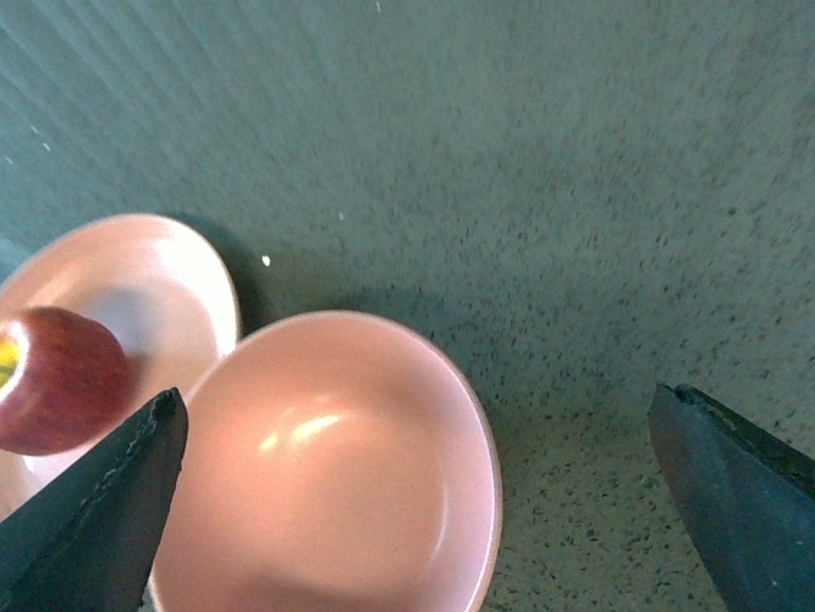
1. Gripper needs to face the bowl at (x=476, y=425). What's the shift across and up/down? Use cm. Reply in plain English.
Approximately 3.3 centimeters right and 7.1 centimeters down.
2. What's the distance from the claw tips to the apple? Use cm. Reply in plain English.
It measures 22.6 centimeters.
3. How far past the fingertips, in the pointing direction, is the bowl? Use cm. Reply in plain English.
About 6.5 centimeters along the axis.
